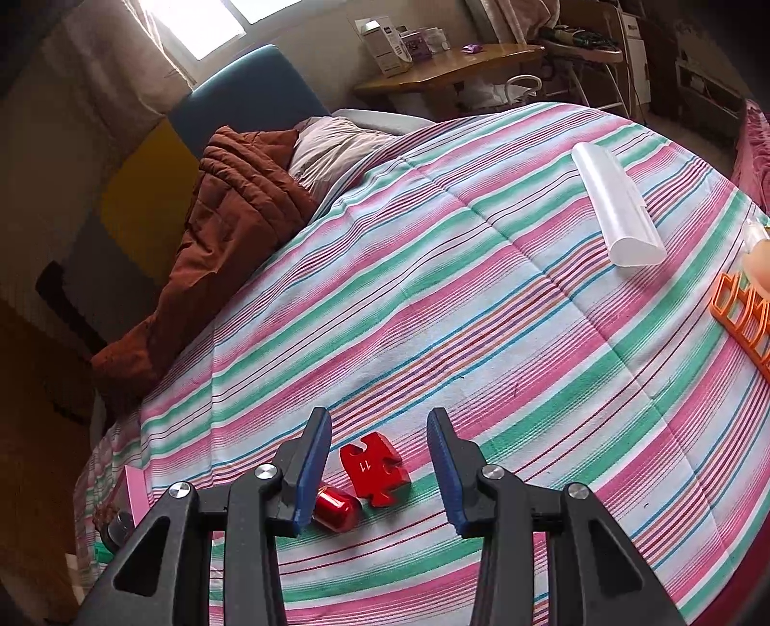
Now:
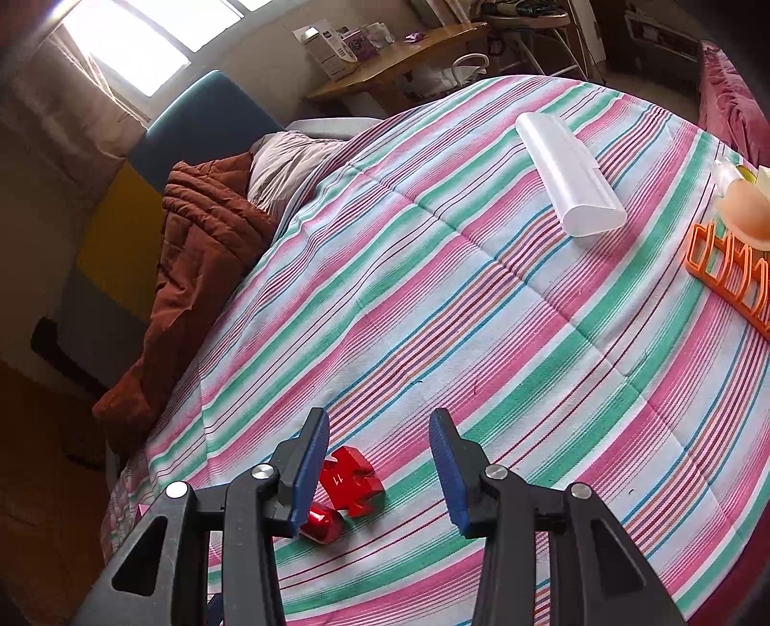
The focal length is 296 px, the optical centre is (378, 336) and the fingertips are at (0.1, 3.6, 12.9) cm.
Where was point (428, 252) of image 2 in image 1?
[479, 255]
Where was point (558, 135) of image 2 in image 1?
[612, 169]
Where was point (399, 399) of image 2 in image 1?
[438, 393]
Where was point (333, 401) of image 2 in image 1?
[365, 386]
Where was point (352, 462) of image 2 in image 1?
[384, 448]
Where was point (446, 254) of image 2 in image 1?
[497, 260]
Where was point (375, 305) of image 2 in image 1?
[421, 297]
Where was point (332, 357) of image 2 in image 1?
[370, 341]
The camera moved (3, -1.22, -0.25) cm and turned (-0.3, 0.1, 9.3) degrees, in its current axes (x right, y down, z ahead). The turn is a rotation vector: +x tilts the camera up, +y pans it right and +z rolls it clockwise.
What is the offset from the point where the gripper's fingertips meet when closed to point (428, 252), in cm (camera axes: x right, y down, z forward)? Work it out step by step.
Match in image 1: (479, 255)
Lens distortion: too large to triangulate
Depth: about 22.7 cm
Right of the camera: about 4.0 cm
Down from the camera: about -6.7 cm
From the fingertips = (right, down, depth) - fingertips = (4.0, -6.7, 22.7) - (0.1, 3.6, 12.9) = (3.9, -10.3, 9.8) cm
Would the fingertips close on that exact spot? no
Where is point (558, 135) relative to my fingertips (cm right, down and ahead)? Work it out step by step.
Match in image 1: (612, 169)
Lens distortion: too large to triangulate
Depth: about 17.3 cm
Right of the camera: about 15.3 cm
Down from the camera: about -17.1 cm
From the fingertips = (right, down, depth) - fingertips = (15.3, -17.1, 17.3) - (0.1, 3.6, 12.9) = (15.2, -20.7, 4.4) cm
Would the fingertips close on that exact spot? no
